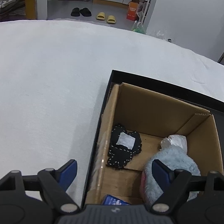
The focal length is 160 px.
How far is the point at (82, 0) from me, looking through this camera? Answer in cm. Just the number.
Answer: 210.5
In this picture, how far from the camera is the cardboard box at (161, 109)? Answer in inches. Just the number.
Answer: 8.2
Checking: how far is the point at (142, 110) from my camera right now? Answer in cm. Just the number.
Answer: 21.6
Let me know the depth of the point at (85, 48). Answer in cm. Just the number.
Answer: 41.4
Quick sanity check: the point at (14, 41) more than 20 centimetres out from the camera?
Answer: yes
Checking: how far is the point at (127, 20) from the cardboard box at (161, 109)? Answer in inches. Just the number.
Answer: 75.6
